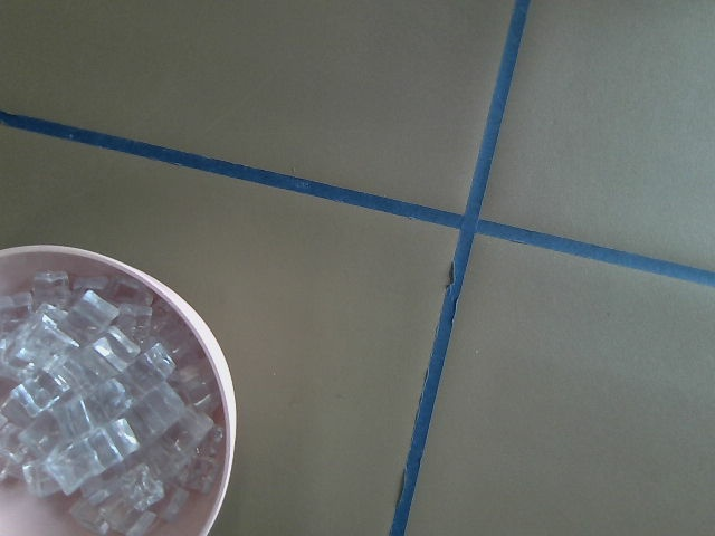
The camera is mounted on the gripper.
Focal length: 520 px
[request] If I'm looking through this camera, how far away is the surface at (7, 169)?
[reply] 369 millimeters
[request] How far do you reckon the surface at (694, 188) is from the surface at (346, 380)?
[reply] 279 millimeters
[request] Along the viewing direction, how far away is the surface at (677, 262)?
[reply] 362 millimeters
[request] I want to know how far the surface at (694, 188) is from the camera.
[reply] 361 millimeters
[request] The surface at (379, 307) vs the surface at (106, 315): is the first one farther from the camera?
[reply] yes
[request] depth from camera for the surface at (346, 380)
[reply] 368 millimeters
